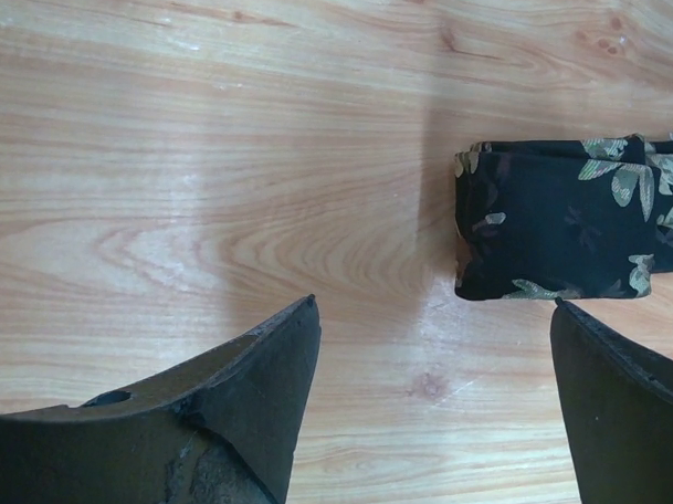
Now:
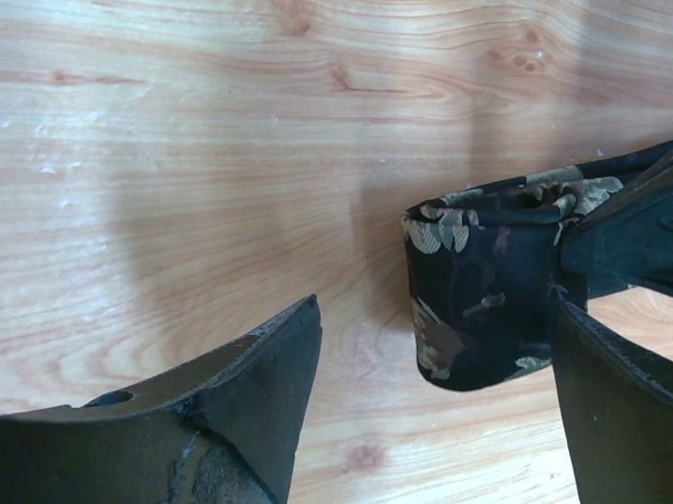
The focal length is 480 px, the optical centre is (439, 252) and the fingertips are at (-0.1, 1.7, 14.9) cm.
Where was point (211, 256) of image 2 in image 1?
[324, 176]
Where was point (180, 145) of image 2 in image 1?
[316, 80]
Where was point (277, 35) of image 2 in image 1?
[401, 0]
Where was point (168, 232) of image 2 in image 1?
[292, 150]
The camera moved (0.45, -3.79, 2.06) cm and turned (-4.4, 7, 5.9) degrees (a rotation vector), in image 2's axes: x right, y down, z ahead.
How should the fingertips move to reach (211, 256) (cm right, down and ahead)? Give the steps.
In image 1: (324, 176)
Lens distortion: small
Without the rotation = (324, 176) rotated by (4.4, -7, -5.9) degrees = (248, 150)
Parallax in y = 150 - 256 = -106 px
Pixels from centre = 150 - 252 = -102 px
Depth = (focal length · move down - pixels from centre · move ahead) / parallax = (480 · (-3.79) - (-102) · 2.06) / (-106) = (-1819.2 - (-210.12)) / (-106) = -1609.08 / (-106) = 15.2 cm
Right of the camera = (x - centre x) · depth / focal length = (211 - 439) · 15.2 / 480 = -7.2 cm
Down from the camera = (y - centre y) · depth / focal length = (256 - 252) · 15.2 / 480 = 0.1 cm
From the fingertips = (right, down, depth) - fingertips = (-7.2, 0.1, 15.2) - (-0.1, 1.7, 14.9) = (-7.1, -1.6, 0.3) cm
Between the fingers? no
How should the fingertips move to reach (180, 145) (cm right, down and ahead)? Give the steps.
In image 1: (316, 80)
Lens distortion: small
Without the rotation = (316, 80) rotated by (4.4, -7, -5.9) degrees = (226, 47)
Parallax in y = 47 - 145 = -98 px
Pixels from centre = 47 - 252 = -205 px
Depth = (focal length · move down - pixels from centre · move ahead) / parallax = (480 · (-3.79) - (-205) · 2.06) / (-98) = (-1819.2 - (-422.3)) / (-98) = -1396.9 / (-98) = 14.3 cm
Right of the camera = (x - centre x) · depth / focal length = (180 - 439) · 14.3 / 480 = -7.7 cm
Down from the camera = (y - centre y) · depth / focal length = (145 - 252) · 14.3 / 480 = -3.2 cm
From the fingertips = (right, down, depth) - fingertips = (-7.7, -3.2, 14.3) - (-0.1, 1.7, 14.9) = (-7.6, -4.9, -0.6) cm
Between the fingers? no
